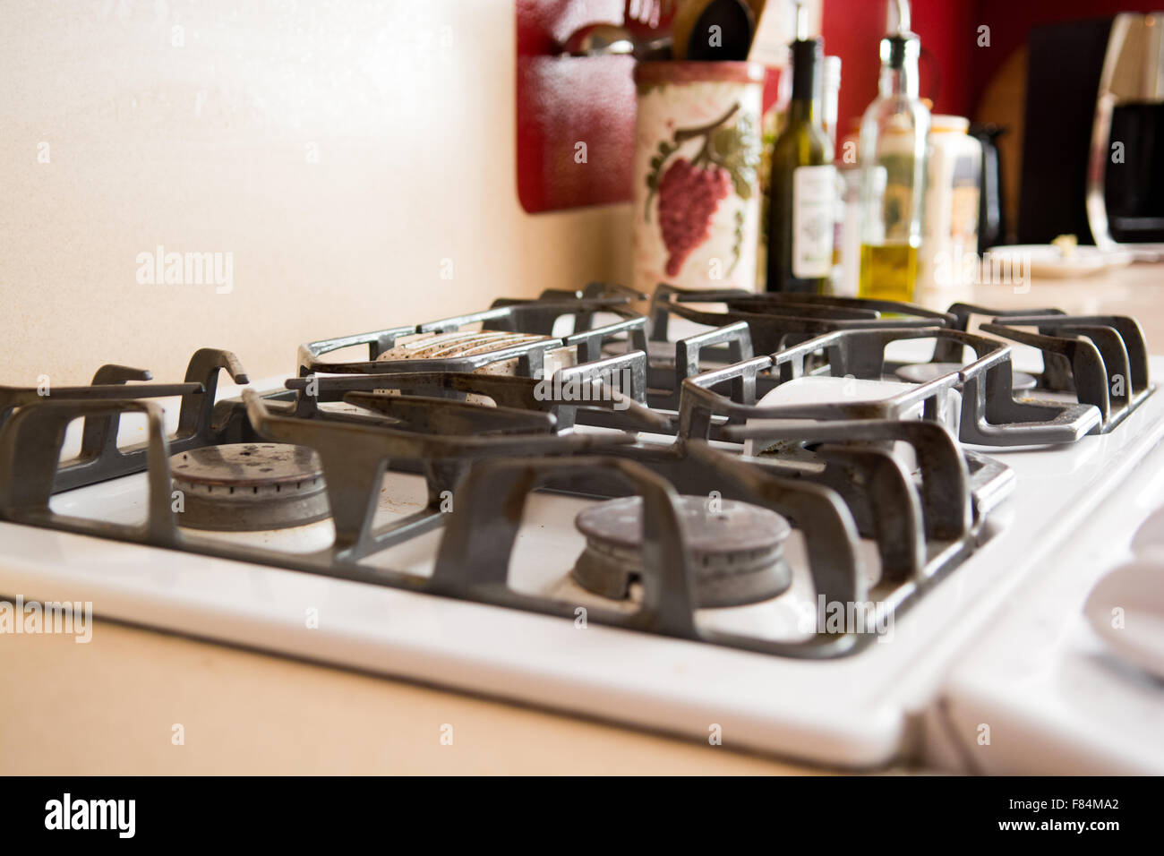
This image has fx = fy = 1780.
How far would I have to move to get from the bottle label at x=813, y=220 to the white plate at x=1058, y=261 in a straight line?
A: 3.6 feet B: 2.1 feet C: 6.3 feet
B
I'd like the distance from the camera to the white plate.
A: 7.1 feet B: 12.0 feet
A
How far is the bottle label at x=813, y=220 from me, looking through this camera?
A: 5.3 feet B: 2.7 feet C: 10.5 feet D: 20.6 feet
A
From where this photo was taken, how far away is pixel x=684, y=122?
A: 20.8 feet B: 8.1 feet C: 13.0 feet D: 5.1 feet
D
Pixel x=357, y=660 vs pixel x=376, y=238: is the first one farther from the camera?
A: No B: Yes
A
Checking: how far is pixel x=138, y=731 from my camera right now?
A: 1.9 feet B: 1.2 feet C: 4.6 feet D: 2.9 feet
D
